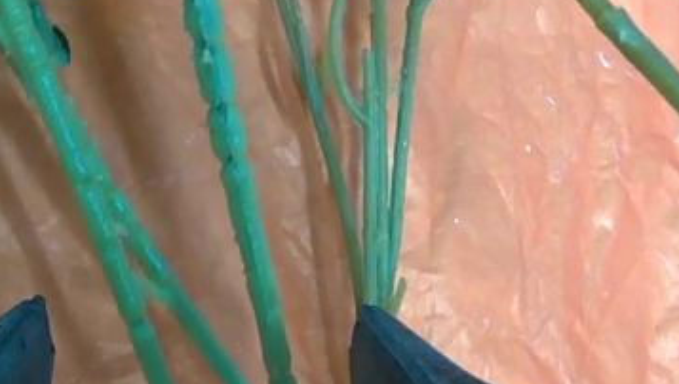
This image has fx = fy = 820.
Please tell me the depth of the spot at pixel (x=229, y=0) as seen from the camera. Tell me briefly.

That's 18.6 centimeters.

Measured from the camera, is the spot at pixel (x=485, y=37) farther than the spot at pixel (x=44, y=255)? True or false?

True

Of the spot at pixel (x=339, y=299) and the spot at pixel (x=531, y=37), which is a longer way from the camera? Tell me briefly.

Probably the spot at pixel (x=531, y=37).

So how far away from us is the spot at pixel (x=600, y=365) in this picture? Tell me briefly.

Estimated at 22.4 centimeters.

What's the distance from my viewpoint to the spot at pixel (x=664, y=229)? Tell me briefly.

About 23.8 centimeters from the camera.

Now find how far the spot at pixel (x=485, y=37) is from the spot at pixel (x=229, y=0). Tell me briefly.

7.0 centimeters

